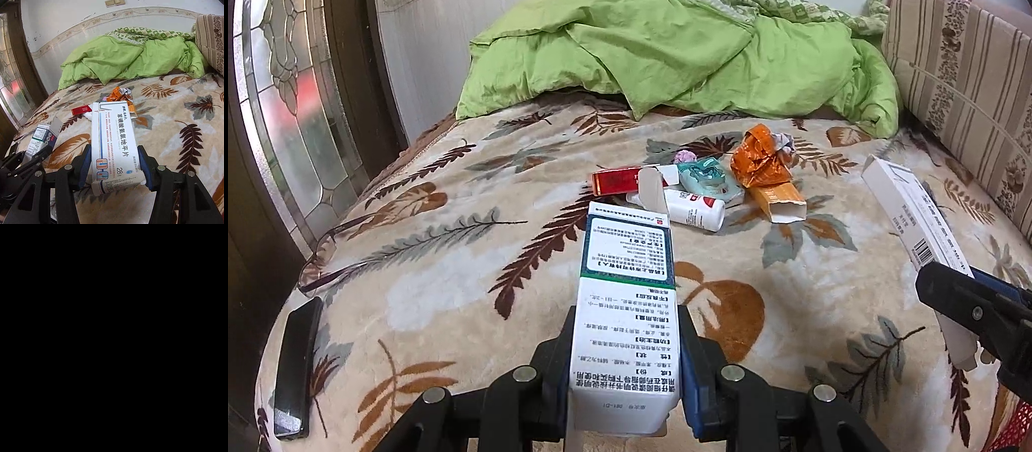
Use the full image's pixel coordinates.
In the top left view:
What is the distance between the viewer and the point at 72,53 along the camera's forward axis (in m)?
0.748

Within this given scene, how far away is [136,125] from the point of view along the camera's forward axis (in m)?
0.274

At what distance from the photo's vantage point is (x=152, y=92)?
1.340 ft

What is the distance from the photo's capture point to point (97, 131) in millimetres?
123

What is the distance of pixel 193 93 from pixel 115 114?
36.6 cm

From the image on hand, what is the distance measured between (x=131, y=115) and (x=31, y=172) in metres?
0.280

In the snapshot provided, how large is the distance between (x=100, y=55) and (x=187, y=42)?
61.2 centimetres

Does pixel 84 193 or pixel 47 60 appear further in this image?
pixel 47 60

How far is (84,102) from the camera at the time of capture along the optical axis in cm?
47.3

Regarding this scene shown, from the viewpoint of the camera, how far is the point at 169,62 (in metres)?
0.494

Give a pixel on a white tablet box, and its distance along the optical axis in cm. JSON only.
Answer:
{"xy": [114, 146], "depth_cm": 11.1}

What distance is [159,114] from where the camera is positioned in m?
0.283

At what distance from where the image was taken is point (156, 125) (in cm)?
25.5

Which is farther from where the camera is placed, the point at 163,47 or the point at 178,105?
the point at 163,47

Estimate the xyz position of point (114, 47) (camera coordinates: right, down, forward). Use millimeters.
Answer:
(17, -405, 574)

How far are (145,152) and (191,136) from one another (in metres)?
0.167

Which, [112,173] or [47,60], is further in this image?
[47,60]

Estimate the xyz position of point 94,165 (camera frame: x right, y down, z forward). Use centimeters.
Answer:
(-1.9, 5.5, 9.7)
